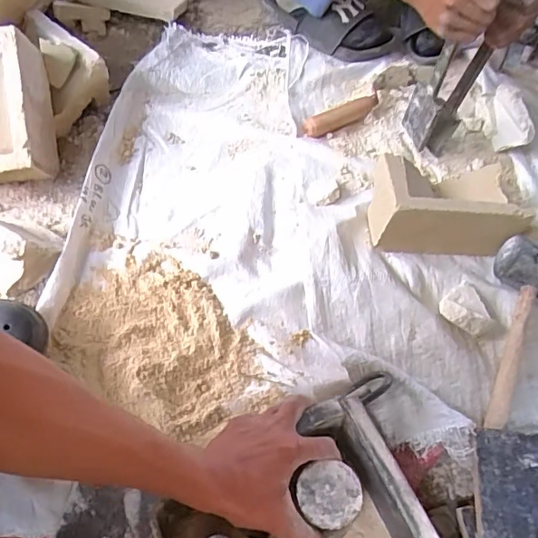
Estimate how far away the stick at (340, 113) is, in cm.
86.2
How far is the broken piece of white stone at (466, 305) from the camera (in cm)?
68.5
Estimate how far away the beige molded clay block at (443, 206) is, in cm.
73.0
